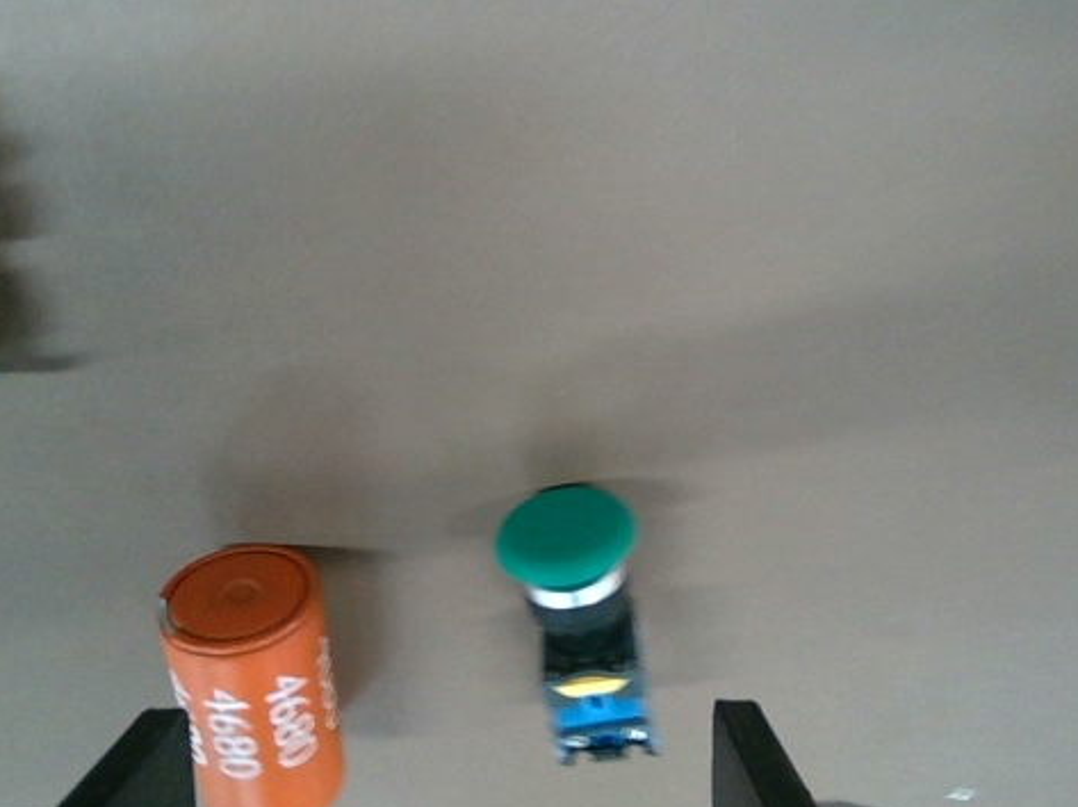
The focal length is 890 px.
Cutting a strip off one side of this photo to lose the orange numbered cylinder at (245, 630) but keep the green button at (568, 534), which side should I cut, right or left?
Left
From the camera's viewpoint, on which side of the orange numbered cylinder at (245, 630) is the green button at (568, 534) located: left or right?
Right
